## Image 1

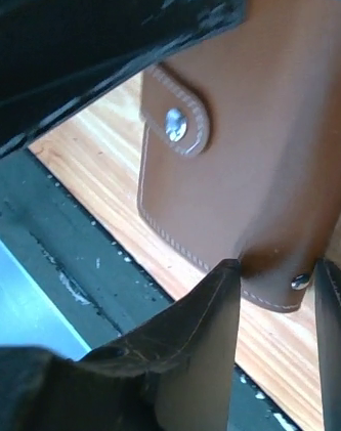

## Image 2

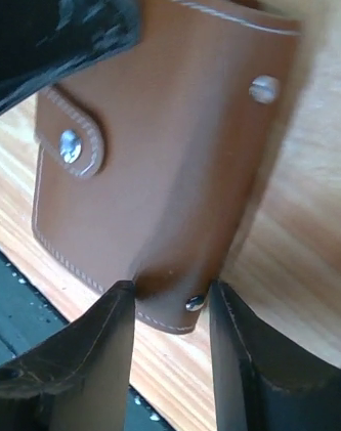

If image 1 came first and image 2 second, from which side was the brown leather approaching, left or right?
right
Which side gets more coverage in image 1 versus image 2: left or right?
left
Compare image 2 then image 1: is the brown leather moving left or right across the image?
right
